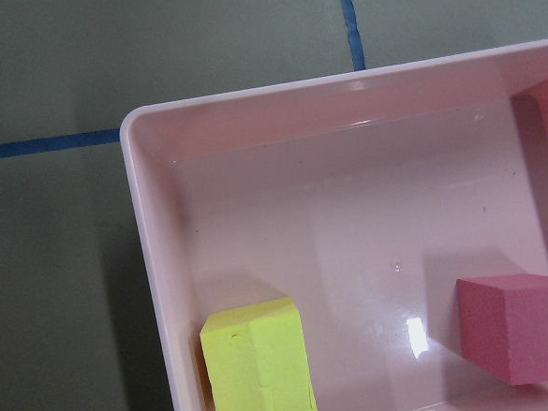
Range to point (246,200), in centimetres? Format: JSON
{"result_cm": 32.8}
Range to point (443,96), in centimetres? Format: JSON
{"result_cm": 31.1}
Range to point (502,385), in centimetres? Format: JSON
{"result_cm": 33.8}
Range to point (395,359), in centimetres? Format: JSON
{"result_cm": 33.1}
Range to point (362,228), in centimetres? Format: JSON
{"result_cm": 33.6}
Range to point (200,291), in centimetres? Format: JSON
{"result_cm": 32.0}
